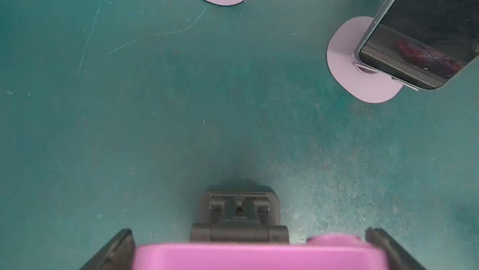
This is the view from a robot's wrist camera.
How far off is the pink phone at (260, 263) from the hand's fingertips in centimeters? Reply in plain English.
Something like 3.3 cm.
